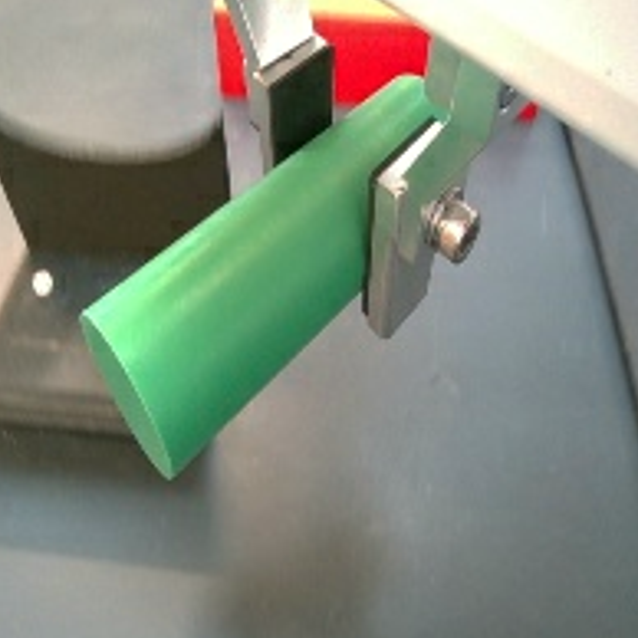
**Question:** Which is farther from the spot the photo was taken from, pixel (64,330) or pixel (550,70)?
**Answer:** pixel (64,330)

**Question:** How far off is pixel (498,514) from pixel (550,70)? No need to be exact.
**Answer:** 187 mm

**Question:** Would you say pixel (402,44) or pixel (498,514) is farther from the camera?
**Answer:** pixel (402,44)

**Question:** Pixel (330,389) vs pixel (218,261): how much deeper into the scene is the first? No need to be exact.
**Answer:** 143 mm

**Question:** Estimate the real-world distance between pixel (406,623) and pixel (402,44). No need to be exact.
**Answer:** 275 mm

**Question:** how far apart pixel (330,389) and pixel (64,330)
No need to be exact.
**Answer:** 137 mm

